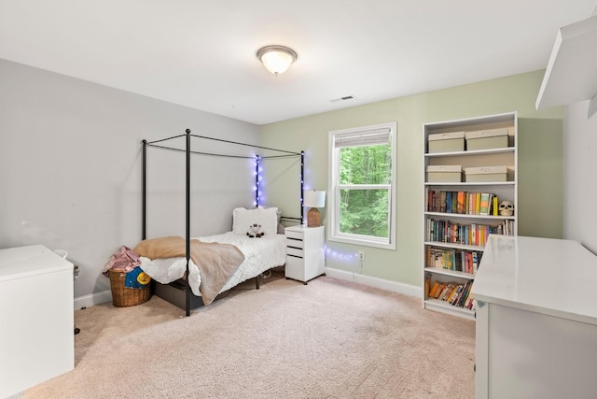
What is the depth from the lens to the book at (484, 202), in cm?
276.2
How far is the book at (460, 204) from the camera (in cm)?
288.7
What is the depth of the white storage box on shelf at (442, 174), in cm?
293.4
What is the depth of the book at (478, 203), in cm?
279.9
